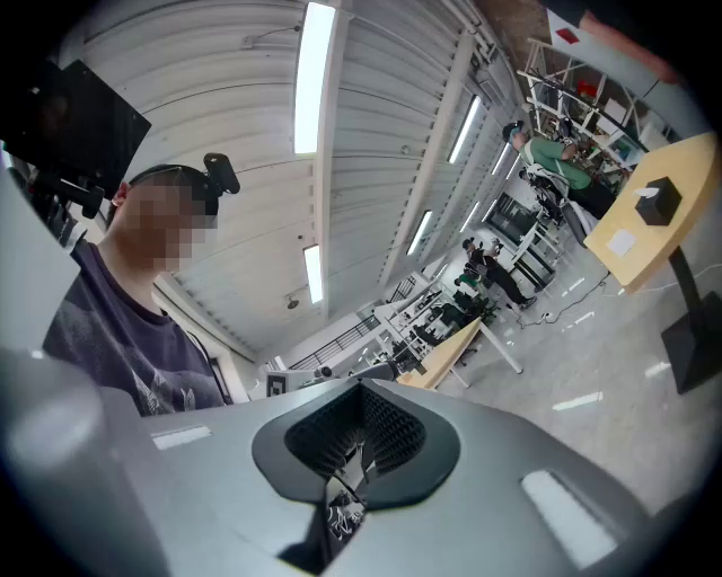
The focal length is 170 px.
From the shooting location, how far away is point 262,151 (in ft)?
3.558

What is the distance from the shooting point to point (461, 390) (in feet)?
6.665

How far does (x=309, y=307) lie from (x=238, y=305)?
4.660ft

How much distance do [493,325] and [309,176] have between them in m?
4.106

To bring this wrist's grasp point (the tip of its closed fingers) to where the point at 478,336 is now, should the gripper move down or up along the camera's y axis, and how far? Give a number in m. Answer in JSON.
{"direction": "down", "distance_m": 0.901}

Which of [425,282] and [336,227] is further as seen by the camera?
[425,282]

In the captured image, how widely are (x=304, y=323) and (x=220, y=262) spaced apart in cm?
239.6

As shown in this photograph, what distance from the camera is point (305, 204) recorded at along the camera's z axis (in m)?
1.751

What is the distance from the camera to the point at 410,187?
2.631 meters

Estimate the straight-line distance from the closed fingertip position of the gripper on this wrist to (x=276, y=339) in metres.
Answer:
3.898

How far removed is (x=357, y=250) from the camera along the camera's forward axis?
3053mm

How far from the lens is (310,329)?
4.024 m

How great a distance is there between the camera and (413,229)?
3500mm

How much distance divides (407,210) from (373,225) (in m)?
0.806

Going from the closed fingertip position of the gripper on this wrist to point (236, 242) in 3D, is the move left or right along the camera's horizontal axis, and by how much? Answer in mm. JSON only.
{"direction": "left", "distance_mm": 1311}

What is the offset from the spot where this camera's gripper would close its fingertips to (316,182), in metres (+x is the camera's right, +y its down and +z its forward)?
(-0.455, -1.194, 1.444)

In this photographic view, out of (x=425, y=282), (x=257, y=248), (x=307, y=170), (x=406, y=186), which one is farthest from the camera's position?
(x=425, y=282)

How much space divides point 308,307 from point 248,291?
136.4 centimetres

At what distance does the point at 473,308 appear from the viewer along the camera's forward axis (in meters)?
3.854

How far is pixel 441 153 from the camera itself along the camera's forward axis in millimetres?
2364

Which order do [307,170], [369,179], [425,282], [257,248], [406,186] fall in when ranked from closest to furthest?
[307,170] < [257,248] < [369,179] < [406,186] < [425,282]

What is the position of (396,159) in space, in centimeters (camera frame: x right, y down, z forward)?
(49.0, -186.7, 201.3)

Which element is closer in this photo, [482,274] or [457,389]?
[457,389]

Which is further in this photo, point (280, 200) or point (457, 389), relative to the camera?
point (457, 389)

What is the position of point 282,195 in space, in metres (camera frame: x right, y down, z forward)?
(-0.799, -0.988, 1.511)

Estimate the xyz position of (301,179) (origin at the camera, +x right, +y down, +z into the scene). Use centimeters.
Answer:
(-60.9, -115.7, 151.1)

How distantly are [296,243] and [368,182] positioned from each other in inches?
49.84
